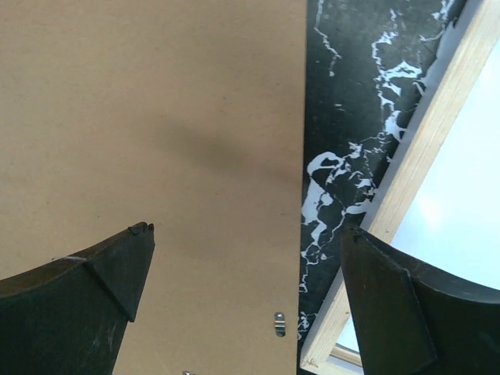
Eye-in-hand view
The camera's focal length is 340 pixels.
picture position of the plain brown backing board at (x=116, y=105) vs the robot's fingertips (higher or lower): Higher.
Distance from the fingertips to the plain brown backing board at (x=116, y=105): 135mm.
